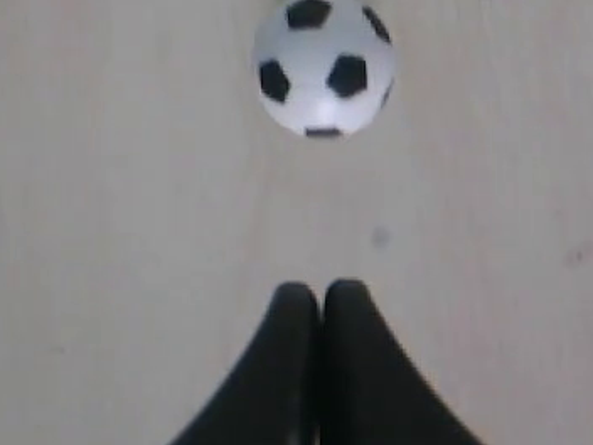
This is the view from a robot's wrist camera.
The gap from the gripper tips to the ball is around 8.1 centimetres.
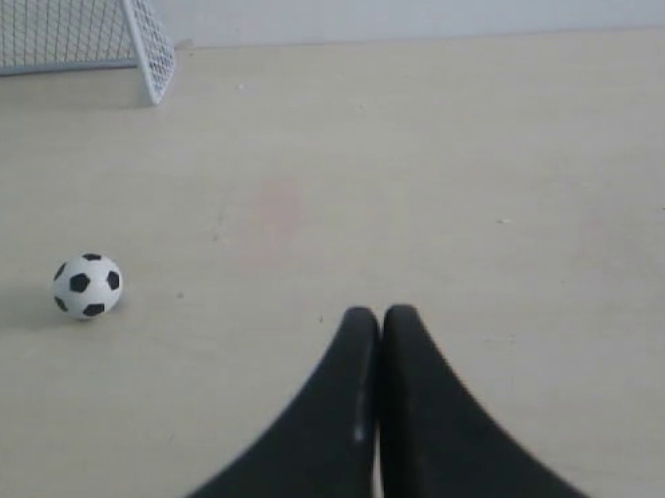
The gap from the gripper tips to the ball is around 28.5 centimetres.
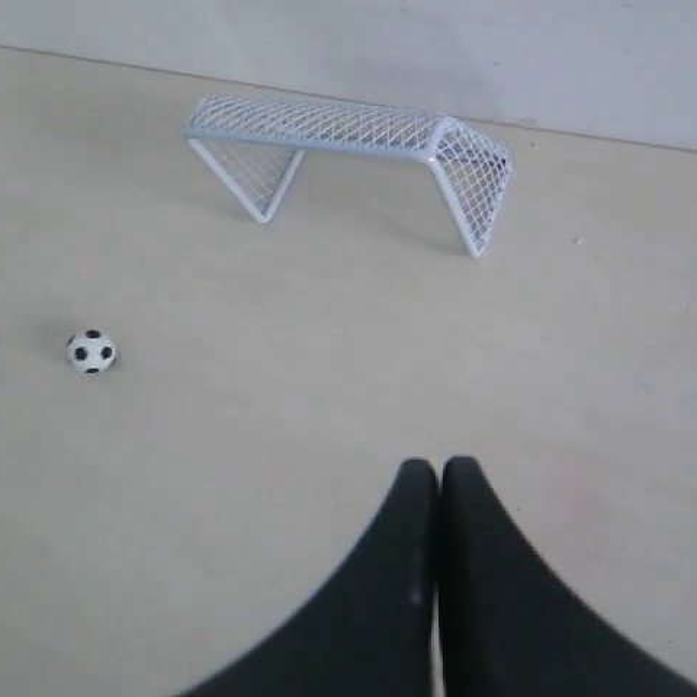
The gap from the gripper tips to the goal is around 40.6 centimetres.
